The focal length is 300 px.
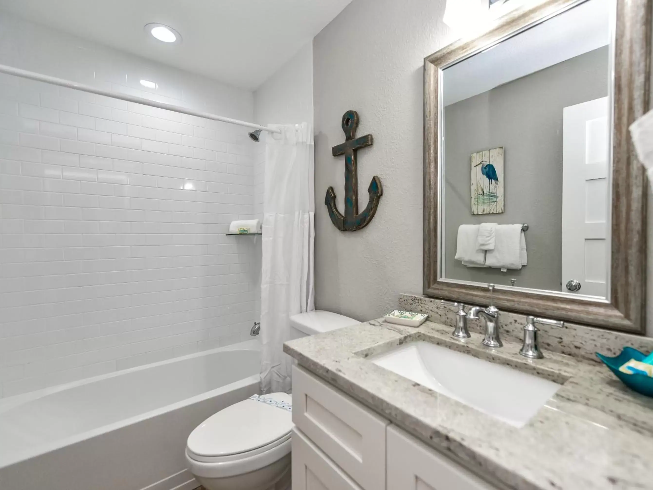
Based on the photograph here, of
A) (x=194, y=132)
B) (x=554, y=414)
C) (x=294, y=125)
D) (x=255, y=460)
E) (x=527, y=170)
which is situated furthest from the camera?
(x=194, y=132)

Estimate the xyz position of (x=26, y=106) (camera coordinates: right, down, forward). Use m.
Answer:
(-1.70, -0.79, 1.80)

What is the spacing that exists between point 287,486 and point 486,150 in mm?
1768

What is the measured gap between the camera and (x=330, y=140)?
1.78 meters

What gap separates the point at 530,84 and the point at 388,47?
701 mm

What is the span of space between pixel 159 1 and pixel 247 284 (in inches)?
73.8

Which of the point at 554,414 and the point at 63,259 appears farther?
the point at 63,259

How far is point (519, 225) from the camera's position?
3.20 ft

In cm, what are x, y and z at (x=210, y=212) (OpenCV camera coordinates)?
(-90, -25, 239)

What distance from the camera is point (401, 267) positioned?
4.41 ft

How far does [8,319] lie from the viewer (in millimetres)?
1777

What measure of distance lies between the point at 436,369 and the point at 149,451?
4.77ft

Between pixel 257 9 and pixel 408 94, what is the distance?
1.03 m

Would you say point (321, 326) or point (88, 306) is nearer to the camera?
point (321, 326)

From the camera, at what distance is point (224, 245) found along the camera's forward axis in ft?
8.05

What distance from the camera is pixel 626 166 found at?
29.0 inches

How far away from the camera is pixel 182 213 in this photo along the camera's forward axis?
228 centimetres

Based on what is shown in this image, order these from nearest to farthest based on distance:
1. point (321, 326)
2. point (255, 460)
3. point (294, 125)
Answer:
1. point (255, 460)
2. point (321, 326)
3. point (294, 125)

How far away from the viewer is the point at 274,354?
1.78 m

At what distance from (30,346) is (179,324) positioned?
772 mm

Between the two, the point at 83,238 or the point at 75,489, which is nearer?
the point at 75,489

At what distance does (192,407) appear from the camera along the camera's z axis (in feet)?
5.24

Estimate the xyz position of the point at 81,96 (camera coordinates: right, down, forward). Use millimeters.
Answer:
(-1502, -916, 1931)
